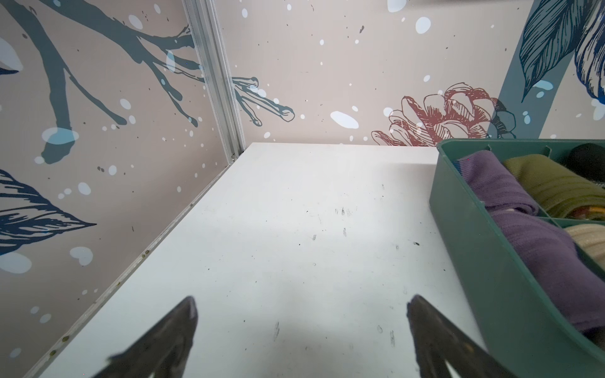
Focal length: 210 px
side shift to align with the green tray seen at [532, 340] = right by 0.13 meters
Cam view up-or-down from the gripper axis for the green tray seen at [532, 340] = down
